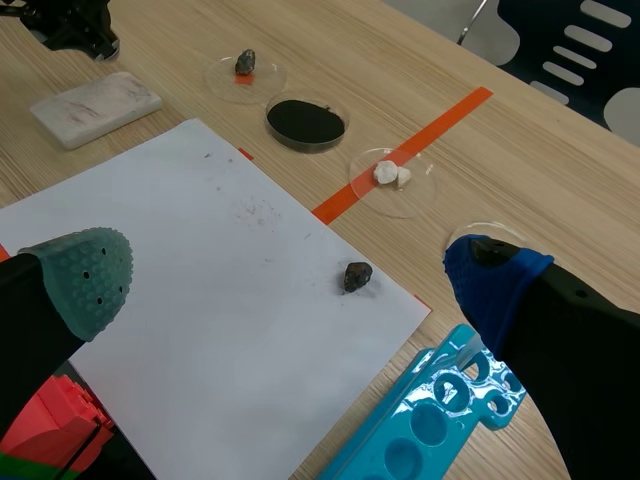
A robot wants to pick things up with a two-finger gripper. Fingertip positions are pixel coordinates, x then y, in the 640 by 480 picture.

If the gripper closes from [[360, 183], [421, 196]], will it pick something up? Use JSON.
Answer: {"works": false, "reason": "slips"}

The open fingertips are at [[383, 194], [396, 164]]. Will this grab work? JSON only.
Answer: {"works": true}

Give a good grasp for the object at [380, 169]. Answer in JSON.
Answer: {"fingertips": [[359, 180], [417, 174]]}

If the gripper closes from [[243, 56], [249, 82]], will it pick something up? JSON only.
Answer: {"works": true}

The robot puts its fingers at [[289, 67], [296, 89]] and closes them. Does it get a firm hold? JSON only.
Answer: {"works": false, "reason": "misses"}

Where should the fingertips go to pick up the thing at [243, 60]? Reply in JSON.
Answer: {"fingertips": [[219, 78], [273, 62]]}

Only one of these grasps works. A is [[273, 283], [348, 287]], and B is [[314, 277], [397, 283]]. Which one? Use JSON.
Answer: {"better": "B", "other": "finger_hits_object"}

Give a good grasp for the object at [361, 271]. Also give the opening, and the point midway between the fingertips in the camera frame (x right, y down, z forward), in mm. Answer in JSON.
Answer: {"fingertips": [[331, 269], [379, 291]], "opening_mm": 42, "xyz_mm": [23, 34, 311]}

